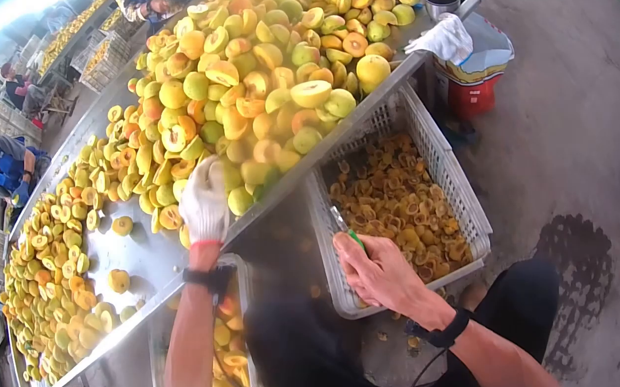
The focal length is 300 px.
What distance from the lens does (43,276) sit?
2.586 feet

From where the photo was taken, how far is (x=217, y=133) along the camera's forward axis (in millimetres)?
674

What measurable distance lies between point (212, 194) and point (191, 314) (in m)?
0.191

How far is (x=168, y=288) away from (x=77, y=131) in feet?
3.713

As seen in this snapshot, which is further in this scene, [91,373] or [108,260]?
[91,373]

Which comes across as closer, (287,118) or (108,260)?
(287,118)

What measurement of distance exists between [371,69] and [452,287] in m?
0.627

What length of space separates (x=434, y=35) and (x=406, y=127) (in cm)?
41.7

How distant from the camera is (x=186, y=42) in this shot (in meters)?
0.625

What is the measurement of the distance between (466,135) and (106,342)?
1254mm

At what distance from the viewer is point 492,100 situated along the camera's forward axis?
875mm

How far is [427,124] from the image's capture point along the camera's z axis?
0.702 meters

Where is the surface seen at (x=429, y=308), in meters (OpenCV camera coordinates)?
(0.135, 0.131, 0.305)

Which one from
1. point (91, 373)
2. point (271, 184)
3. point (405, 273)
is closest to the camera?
point (405, 273)

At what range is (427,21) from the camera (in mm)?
640

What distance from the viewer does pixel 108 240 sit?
2.619 ft

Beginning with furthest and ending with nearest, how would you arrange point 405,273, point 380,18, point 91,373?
point 91,373 > point 380,18 > point 405,273

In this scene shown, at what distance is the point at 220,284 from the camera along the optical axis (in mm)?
762

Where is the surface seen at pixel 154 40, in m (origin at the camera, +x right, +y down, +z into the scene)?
(-0.663, -0.646, 1.053)

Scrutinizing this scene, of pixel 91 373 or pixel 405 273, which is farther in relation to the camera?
pixel 91 373

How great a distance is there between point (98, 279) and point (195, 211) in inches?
24.29

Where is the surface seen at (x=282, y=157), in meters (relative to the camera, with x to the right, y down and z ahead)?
(-0.054, -0.071, 0.601)

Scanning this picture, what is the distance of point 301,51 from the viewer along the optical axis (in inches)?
24.13
